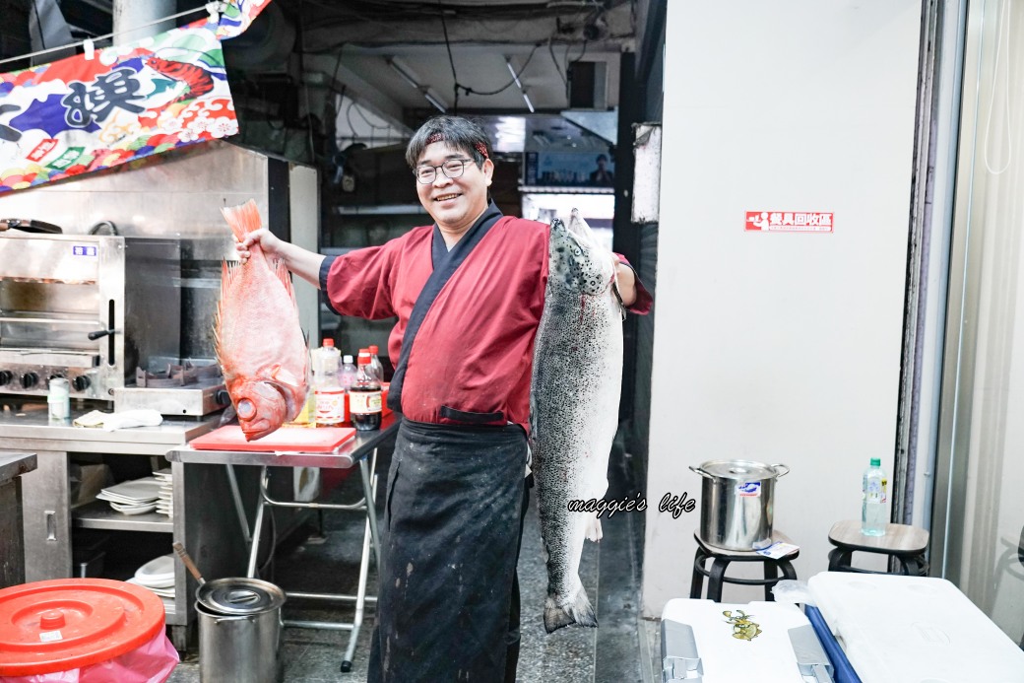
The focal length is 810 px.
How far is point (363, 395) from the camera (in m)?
3.812
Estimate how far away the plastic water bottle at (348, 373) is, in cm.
416.0
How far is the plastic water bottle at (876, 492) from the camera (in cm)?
325.8
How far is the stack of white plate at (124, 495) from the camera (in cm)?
379.1
